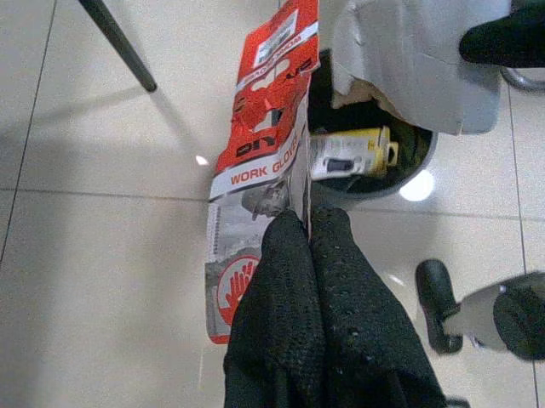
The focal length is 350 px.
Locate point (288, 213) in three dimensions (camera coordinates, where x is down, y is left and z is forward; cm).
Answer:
(0.3, -0.3, 10.1)

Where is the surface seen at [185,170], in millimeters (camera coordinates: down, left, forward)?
(-72, 202, 748)

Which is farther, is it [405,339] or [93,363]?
[93,363]

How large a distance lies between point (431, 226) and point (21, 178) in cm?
89.4

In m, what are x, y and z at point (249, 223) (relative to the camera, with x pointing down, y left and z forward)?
(0.008, 0.011, 0.133)

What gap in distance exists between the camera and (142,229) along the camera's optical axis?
72.7 cm

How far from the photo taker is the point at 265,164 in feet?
0.450

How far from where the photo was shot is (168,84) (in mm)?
778

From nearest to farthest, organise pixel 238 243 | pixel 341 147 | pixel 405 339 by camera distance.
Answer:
pixel 405 339
pixel 238 243
pixel 341 147

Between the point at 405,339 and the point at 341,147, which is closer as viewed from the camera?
the point at 405,339

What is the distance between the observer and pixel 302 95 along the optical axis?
0.407ft

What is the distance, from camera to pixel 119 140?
2.475ft

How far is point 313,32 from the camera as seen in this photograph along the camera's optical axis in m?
0.136

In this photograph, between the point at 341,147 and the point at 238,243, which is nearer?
the point at 238,243

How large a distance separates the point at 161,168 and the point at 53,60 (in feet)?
1.198

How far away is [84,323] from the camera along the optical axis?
69.8cm

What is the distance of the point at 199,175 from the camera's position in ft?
2.452

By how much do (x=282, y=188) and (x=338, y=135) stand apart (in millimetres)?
559

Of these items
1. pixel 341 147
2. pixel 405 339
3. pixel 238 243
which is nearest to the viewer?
pixel 405 339

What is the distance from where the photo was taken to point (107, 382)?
0.679 m

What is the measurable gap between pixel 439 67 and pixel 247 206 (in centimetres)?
21.2

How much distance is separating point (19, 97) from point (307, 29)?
0.877m

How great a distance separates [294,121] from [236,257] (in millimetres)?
56
